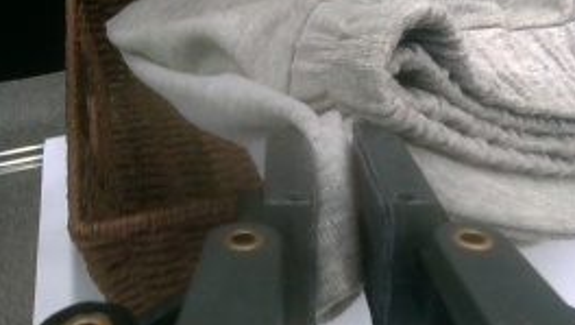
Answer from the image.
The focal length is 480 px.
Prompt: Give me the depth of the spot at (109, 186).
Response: I'd estimate 32.2 centimetres.

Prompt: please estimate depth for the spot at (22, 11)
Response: Estimated at 118.6 centimetres.

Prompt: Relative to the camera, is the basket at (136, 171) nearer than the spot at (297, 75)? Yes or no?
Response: No.

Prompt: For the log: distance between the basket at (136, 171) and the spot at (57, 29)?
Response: Approximately 105.9 centimetres.

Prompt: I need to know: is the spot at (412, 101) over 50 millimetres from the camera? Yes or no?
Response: Yes.

